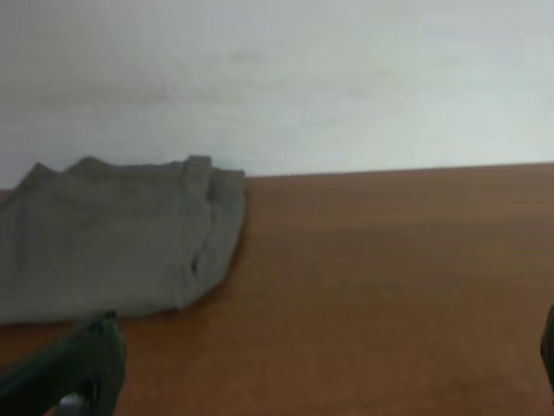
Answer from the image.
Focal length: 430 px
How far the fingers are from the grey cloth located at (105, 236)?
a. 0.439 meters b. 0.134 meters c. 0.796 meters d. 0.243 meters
a

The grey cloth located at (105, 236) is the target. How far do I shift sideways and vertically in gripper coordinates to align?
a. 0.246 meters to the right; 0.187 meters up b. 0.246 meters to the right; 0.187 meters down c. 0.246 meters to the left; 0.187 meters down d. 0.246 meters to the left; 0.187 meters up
c

